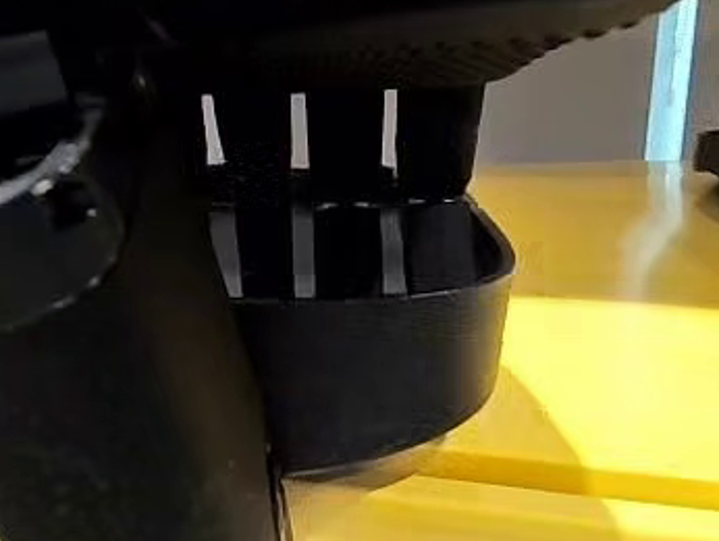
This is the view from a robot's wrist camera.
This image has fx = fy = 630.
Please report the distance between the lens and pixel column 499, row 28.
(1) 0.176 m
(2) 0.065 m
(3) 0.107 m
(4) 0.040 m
(2) 0.065 m
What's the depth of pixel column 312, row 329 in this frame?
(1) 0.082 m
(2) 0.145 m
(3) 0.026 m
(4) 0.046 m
(1) 0.082 m
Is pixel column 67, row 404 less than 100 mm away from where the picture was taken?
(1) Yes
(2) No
(1) Yes
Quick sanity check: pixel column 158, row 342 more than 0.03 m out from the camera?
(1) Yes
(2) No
(1) Yes
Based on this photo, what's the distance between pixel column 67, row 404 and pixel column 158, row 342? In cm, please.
1.1 cm
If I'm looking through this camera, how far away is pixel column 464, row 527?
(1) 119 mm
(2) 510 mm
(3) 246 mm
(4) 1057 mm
(1) 119 mm
